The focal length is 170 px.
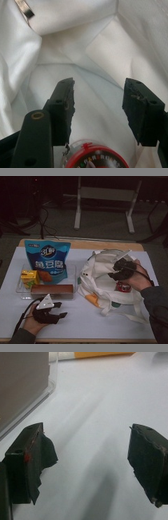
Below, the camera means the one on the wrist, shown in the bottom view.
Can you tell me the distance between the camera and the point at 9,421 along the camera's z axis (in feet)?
0.40

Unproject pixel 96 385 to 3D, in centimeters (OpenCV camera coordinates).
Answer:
(1.2, -5.1, 17.6)

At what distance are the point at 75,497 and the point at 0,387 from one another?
0.268ft

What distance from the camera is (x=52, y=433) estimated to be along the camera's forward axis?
13.5 cm

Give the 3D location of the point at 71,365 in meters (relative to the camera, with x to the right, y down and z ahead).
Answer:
(-0.014, -0.077, 0.186)

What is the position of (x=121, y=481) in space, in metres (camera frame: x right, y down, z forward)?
(0.026, 0.032, 0.124)

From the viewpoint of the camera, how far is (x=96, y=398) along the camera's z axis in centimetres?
16.6

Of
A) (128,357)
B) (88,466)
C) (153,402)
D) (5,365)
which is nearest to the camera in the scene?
(5,365)

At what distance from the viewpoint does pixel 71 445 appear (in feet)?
0.43

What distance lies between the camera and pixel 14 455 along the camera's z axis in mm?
64

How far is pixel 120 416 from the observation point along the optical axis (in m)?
0.16

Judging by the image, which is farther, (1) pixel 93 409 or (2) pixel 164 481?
(1) pixel 93 409

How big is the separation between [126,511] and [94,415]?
0.08m

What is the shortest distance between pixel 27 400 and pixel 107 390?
81 mm

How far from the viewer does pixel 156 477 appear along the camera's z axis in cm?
7.5

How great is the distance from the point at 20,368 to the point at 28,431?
47 mm

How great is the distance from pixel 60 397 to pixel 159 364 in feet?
0.46

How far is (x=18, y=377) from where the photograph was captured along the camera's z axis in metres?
0.11

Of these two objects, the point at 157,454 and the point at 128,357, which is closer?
the point at 157,454

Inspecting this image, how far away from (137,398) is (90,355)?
70mm

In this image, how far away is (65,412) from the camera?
0.489ft

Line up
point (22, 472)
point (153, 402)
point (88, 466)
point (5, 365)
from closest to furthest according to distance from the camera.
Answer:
point (22, 472) → point (5, 365) → point (88, 466) → point (153, 402)

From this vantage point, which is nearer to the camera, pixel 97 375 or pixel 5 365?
pixel 5 365
